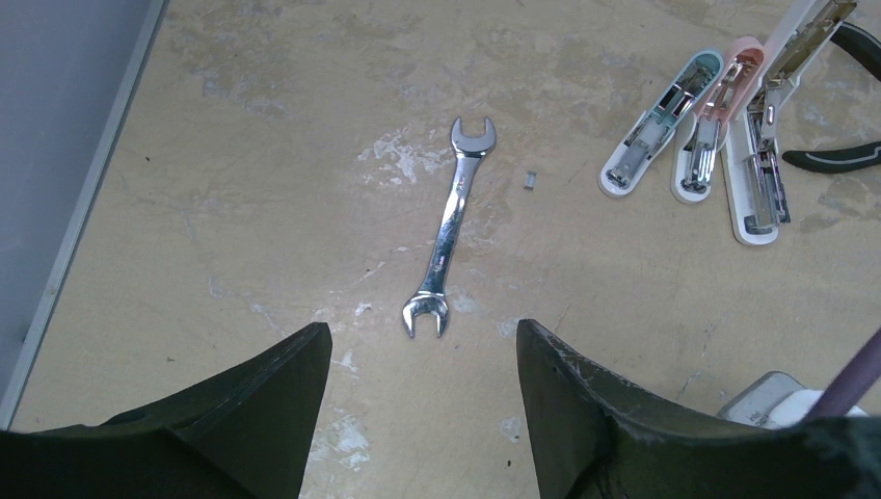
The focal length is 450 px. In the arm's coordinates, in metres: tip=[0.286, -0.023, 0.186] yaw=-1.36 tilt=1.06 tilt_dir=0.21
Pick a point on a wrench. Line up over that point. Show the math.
Wrench: at (472, 148)
Going straight down, the gripper lands at: (433, 343)
Offset right in the image ≈ 0.028 m
Offset up in the image ≈ 0.145 m
Image right, in the arm's axes = (cos(yaw), sin(yaw)) = (cos(-1.36), sin(-1.36)) = (0.209, -0.978)
Image up, in the arm's axes = (-sin(yaw), cos(yaw)) = (0.978, 0.209)
Move = offset right · image right + offset up · image up = 0.028 · (0.209, -0.978) + 0.145 · (0.978, 0.209) = (0.148, 0.003) m
Target = tip + move = (0.286, -0.023) + (0.148, 0.003) = (0.434, -0.020) m
Length of the move = √(0.148² + 0.003²) = 0.148 m
Lined up before moving (within 0.02 m)? 0.148 ≥ 0.02, so no
